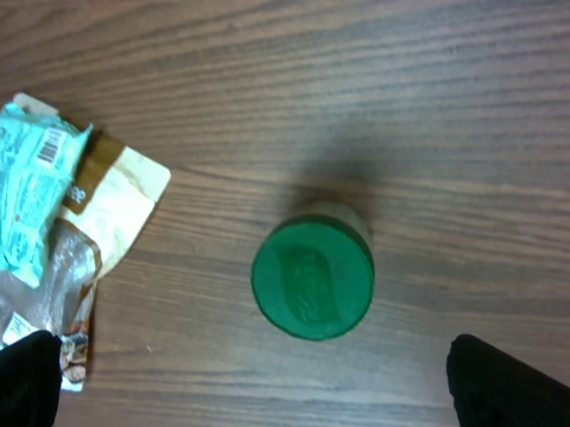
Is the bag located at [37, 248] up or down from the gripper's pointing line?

Down

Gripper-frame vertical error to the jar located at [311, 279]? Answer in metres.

0.044m down

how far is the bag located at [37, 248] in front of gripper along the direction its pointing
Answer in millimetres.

173mm

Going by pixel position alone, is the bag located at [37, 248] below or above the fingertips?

Above

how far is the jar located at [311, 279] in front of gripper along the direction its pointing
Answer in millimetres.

96mm

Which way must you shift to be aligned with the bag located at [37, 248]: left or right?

Left

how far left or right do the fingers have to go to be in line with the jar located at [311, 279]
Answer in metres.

0.024m right

